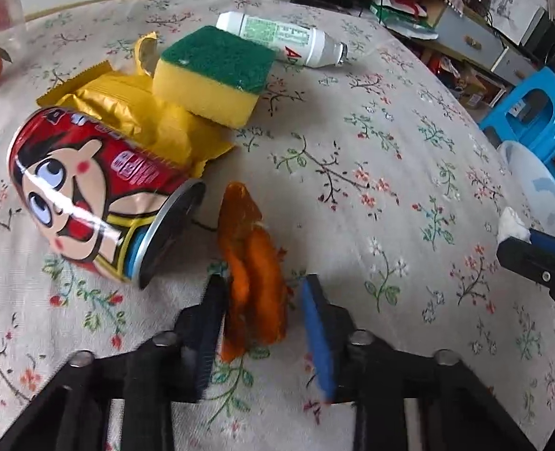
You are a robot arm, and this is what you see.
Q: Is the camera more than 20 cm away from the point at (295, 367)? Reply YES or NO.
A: NO
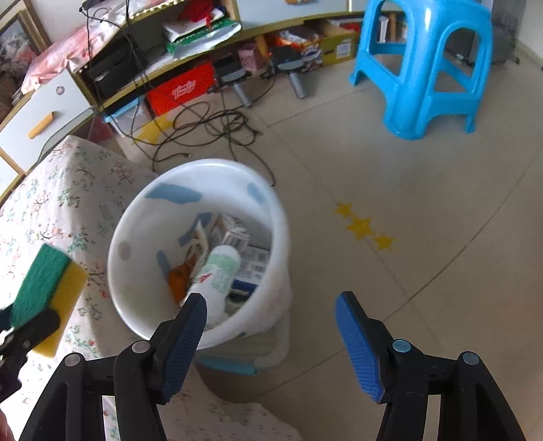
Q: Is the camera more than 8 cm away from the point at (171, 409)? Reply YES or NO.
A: YES
